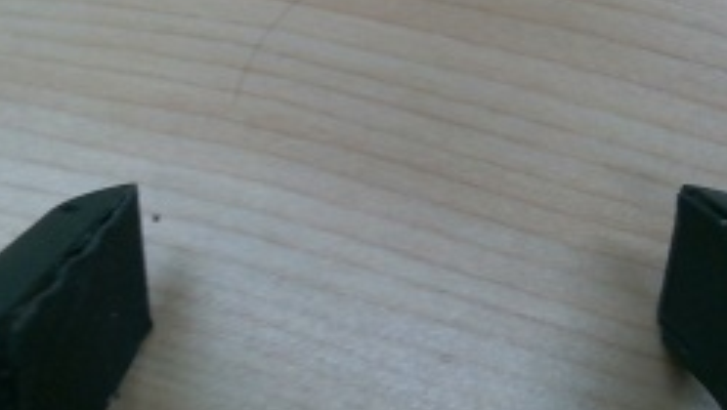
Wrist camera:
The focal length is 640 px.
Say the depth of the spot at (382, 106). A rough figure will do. 5 inches.
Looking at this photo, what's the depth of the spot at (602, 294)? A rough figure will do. 4 inches.
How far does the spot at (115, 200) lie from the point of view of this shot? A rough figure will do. 3 inches.
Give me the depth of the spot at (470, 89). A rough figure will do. 5 inches.
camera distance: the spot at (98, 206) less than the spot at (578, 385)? Yes.
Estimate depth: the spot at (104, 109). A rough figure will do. 5 inches.
